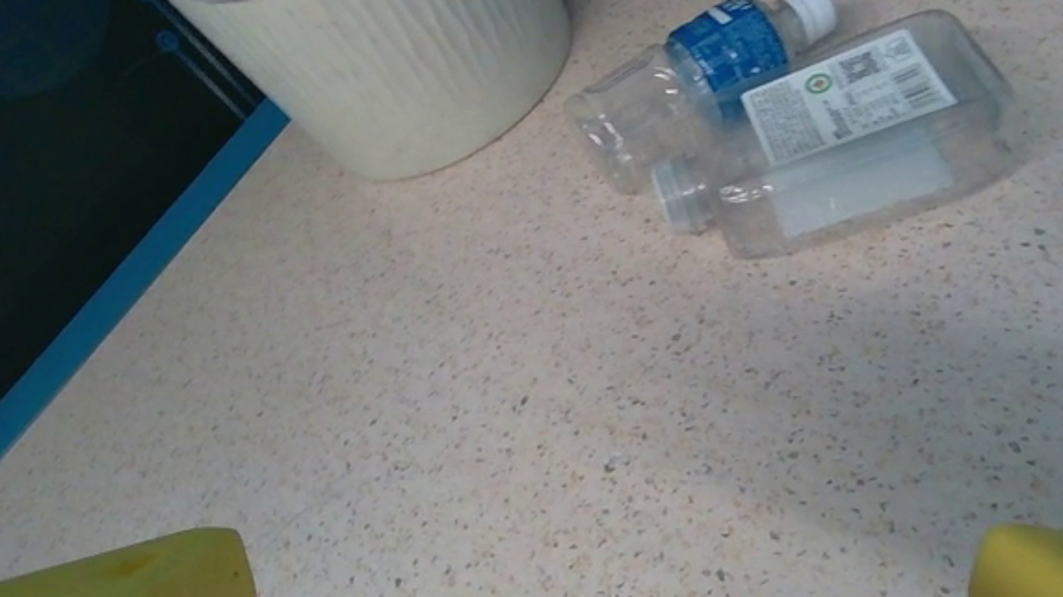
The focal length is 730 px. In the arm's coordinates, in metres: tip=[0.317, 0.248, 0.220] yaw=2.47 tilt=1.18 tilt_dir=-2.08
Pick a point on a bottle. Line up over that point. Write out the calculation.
Bottle: pixel (881, 132)
Going straight down, the gripper lands: below the picture
Gap right in the picture ≈ 0.075 m
Gap up in the picture ≈ 0.226 m
Picture right, in the arm's axes = (cos(yaw), sin(yaw)) = (cos(2.47), sin(2.47)) = (-0.783, 0.622)
Picture up, in the arm's axes = (-sin(yaw), cos(yaw)) = (-0.622, -0.783)
Move = gap right · picture right + gap up · picture up = 0.075 · (-0.783, 0.622) + 0.226 · (-0.622, -0.783) = (-0.199, -0.130) m
New position = tip + move = (0.317, 0.248) + (-0.199, -0.130) = (0.118, 0.118) m
Length of the move = √((-0.199)² + (-0.130)²) = 0.238 m
Lined up to begin with (within 0.02 m)? 0.238 ≥ 0.02, so no
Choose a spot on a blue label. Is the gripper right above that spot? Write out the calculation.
Blue label: pixel (733, 39)
Going straight down, the gripper lands: below the picture
Gap right in the picture ≈ 0.022 m
Gap up in the picture ≈ 0.320 m
Picture right, in the arm's axes = (cos(yaw), sin(yaw)) = (cos(2.47), sin(2.47)) = (-0.783, 0.622)
Picture up, in the arm's axes = (-sin(yaw), cos(yaw)) = (-0.622, -0.783)
Move = gap right · picture right + gap up · picture up = 0.022 · (-0.783, 0.622) + 0.320 · (-0.622, -0.783) = (-0.216, -0.237) m
New position = tip + move = (0.317, 0.248) + (-0.216, -0.237) = (0.101, 0.011) m
Length of the move = √((-0.216)² + (-0.237)²) = 0.321 m
Lined up (within 0.02 m)? 0.321 ≥ 0.02, so no
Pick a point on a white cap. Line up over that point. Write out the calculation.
White cap: pixel (811, 2)
Going straight down, the gripper lands: below the picture
Gap right in the picture ≈ 0.067 m
Gap up in the picture ≈ 0.352 m
Picture right, in the arm's axes = (cos(yaw), sin(yaw)) = (cos(2.47), sin(2.47)) = (-0.783, 0.622)
Picture up, in the arm's axes = (-sin(yaw), cos(yaw)) = (-0.622, -0.783)
Move = gap right · picture right + gap up · picture up = 0.067 · (-0.783, 0.622) + 0.352 · (-0.622, -0.783) = (-0.271, -0.234) m
New position = tip + move = (0.317, 0.248) + (-0.271, -0.234) = (0.046, 0.014) m
Length of the move = √((-0.271)² + (-0.234)²) = 0.358 m
Lined up to begin with (within 0.02 m)? 0.358 ≥ 0.02, so no
